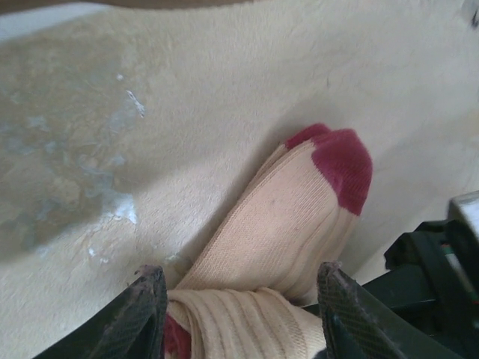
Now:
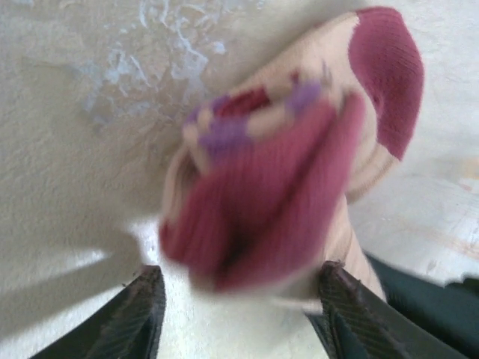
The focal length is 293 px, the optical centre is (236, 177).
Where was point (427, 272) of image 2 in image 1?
hidden
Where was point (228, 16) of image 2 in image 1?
[117, 135]
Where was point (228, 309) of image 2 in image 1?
hidden
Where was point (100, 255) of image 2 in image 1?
hidden
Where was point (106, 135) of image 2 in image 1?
[50, 256]
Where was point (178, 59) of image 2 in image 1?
[87, 183]
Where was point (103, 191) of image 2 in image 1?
[62, 293]
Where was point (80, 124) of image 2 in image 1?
[28, 256]
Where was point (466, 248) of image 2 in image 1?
out of view
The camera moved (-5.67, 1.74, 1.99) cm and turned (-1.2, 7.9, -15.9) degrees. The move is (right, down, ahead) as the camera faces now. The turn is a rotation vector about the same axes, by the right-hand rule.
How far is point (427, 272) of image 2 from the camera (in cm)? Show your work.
In image 1: hidden, so can't triangulate
Depth by eye: about 29.0 cm
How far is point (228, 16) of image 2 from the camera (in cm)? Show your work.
In image 1: (117, 135)
Lens distortion: small
Without the rotation = (117, 135) rotated by (1.2, -7.9, 15.9) degrees = (85, 87)
Disparity in x = 85 - 228 = -143 px
Pixels from centre = 85 - 236 = -151 px
Depth = (focal length * move right - pixels from centre * move ahead) / disparity = (293 * (-5.67) - (-151) * 1.99) / (-143) = (-1661.31 - (-300.49)) / (-143) = -1360.82 / (-143) = 9.5 cm
